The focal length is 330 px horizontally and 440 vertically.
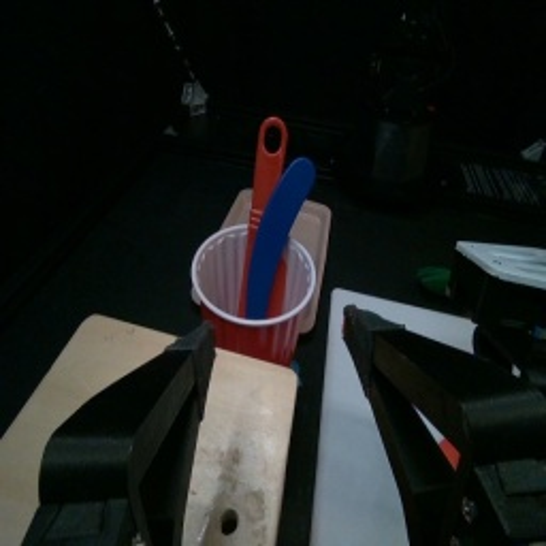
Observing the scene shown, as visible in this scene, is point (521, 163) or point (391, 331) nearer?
point (391, 331)

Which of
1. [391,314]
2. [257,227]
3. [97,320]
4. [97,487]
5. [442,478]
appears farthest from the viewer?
[391,314]

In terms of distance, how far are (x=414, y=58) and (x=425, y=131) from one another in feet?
0.41

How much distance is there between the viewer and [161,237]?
486 mm

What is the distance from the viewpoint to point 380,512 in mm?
262

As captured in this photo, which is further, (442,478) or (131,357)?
(131,357)

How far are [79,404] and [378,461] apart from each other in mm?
234

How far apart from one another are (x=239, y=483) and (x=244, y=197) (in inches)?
16.65

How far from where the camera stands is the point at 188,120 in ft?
2.43

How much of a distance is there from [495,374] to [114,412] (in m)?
0.10

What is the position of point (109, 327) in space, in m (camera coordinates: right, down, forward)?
(-0.112, 0.025, 0.224)

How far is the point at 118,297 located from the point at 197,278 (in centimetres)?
19.4

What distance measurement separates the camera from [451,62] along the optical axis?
607 millimetres

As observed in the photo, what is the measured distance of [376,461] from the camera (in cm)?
28.8

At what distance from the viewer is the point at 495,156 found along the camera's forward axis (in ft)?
2.23

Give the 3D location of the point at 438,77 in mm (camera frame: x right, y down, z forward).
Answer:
(290, -267, 587)

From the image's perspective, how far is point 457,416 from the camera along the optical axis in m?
0.07

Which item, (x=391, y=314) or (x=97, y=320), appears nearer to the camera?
(x=97, y=320)

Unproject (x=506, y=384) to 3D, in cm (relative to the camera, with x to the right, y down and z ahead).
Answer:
(5.5, 1.9, 7.8)

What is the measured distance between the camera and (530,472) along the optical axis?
7.0 cm

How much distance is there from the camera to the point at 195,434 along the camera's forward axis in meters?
0.12

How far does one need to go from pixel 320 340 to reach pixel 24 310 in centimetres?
34.5

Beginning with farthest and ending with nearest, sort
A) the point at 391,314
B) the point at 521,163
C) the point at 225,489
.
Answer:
the point at 521,163, the point at 391,314, the point at 225,489
